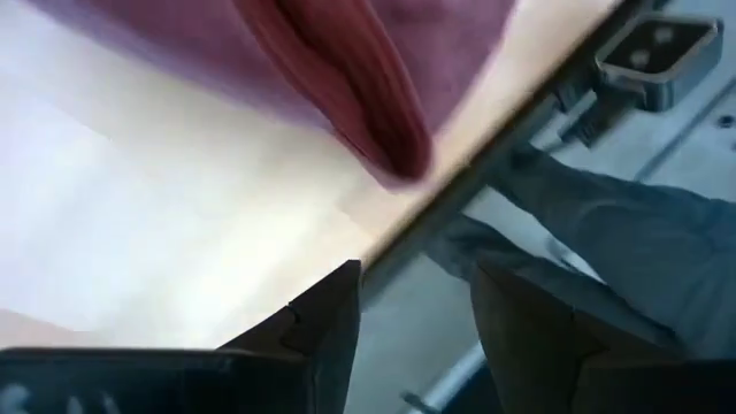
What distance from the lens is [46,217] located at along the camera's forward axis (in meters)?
0.157

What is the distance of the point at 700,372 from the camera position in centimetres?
3.5

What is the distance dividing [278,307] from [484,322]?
17.7 centimetres

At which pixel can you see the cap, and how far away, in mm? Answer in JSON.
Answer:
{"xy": [368, 69], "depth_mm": 141}

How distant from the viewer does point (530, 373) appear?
6.3cm

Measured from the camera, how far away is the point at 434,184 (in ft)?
0.796

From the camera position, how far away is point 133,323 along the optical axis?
19.6 centimetres

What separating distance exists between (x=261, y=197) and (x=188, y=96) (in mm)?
60

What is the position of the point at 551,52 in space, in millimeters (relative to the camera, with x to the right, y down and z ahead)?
(115, -101, 235)

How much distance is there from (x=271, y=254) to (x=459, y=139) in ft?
0.441

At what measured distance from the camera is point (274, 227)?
207mm

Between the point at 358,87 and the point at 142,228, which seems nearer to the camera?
the point at 358,87

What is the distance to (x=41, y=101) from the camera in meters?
0.140

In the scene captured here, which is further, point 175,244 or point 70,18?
point 175,244

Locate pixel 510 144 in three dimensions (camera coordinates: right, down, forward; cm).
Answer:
(9.0, -4.3, 24.0)

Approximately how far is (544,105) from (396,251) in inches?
5.21

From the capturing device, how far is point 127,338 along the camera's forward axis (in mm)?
198

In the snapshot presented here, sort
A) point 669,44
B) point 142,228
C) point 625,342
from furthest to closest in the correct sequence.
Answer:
point 669,44
point 142,228
point 625,342
